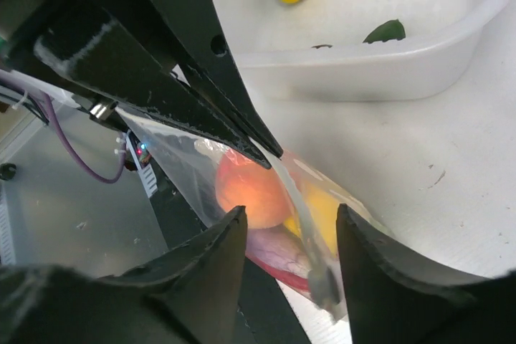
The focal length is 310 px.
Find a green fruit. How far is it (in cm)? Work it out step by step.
Pixel: (389, 31)
Edges: (370, 33), (403, 29)
Size in pixels = sqrt((403 - 370)^2 + (33 - 29)^2) = 33 px
Real size ≈ 3.9 cm
Depth = focal length * real size / size in pixels = 310 * 3.9 / 33 = 36.6 cm
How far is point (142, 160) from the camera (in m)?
0.529
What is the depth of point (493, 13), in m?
0.223
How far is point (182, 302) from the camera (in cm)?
6.1
